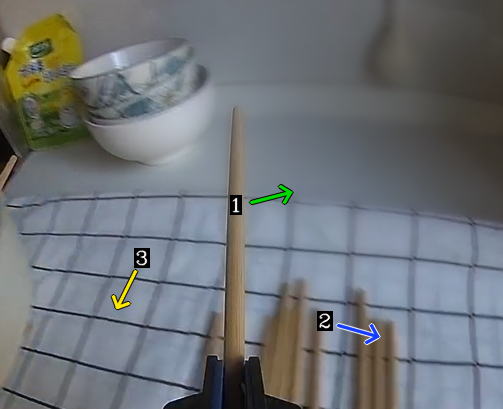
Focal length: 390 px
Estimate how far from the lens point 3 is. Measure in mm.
280 millimeters.
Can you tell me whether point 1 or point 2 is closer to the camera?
Point 2.
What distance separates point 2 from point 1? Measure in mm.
161 millimeters.
